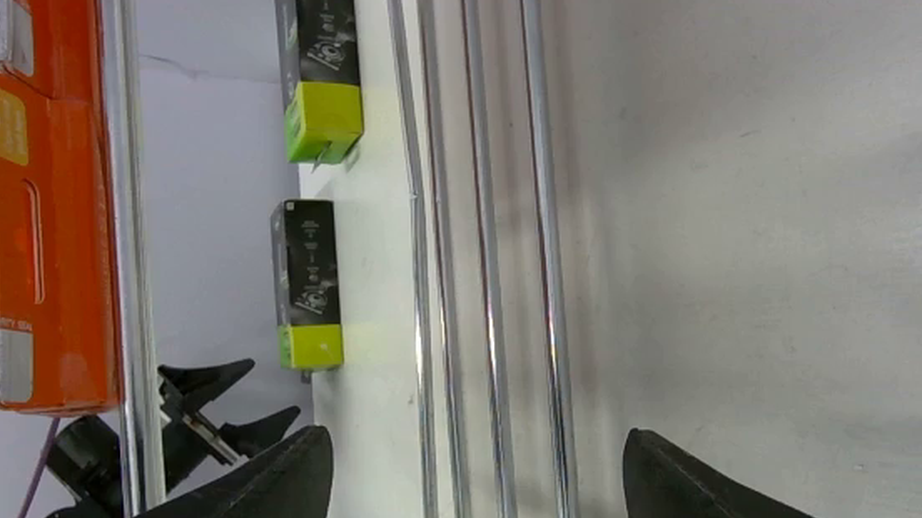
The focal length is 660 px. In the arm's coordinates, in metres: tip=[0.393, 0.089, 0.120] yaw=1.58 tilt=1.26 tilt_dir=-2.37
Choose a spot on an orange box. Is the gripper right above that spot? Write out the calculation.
Orange box: at (44, 192)
Going straight down, the gripper lands at: (811, 394)
Error right in the picture ≈ -0.103 m
Error up in the picture ≈ 0.059 m
Picture right, in the arm's axes = (cos(yaw), sin(yaw)) = (cos(1.58), sin(1.58)) = (-0.009, 1.000)
Picture up, in the arm's axes = (-sin(yaw), cos(yaw)) = (-1.000, -0.009)
Move = error right × picture right + error up × picture up = -0.103 × (-0.009, 1.000) + 0.059 × (-1.000, -0.009) = (-0.058, -0.104) m
New position = tip + move = (0.393, 0.089) + (-0.058, -0.104) = (0.335, -0.015) m
Length of the move = √((-0.058)² + (-0.104)²) = 0.119 m
Lined up (within 0.02 m)? 0.119 ≥ 0.02, so no
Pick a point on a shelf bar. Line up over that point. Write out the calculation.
Shelf bar: at (141, 421)
Going straight down, the gripper lands at: (811, 394)
Error right in the picture ≈ -0.097 m
Error up in the picture ≈ -0.012 m
Picture right, in the arm's axes = (cos(yaw), sin(yaw)) = (cos(1.58), sin(1.58)) = (-0.009, 1.000)
Picture up, in the arm's axes = (-sin(yaw), cos(yaw)) = (-1.000, -0.009)
Move = error right × picture right + error up × picture up = -0.097 × (-0.009, 1.000) + (-0.012) × (-1.000, -0.009) = (0.013, -0.097) m
New position = tip + move = (0.393, 0.089) + (0.013, -0.097) = (0.406, -0.008) m
Length of the move = √(0.013² + (-0.097)²) = 0.098 m
Lined up before the move (within 0.02 m)? 0.098 ≥ 0.02, so no
